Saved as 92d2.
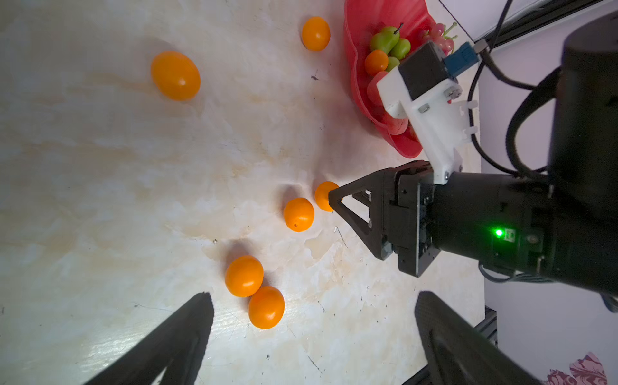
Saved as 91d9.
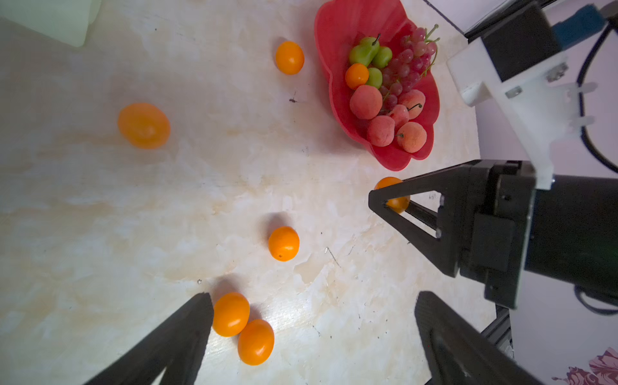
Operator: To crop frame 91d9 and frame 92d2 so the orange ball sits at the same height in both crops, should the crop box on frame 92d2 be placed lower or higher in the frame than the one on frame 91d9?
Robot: Higher.
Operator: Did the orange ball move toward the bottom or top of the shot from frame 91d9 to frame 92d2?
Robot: Top.
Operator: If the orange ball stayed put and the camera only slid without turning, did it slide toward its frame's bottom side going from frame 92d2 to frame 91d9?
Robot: No.
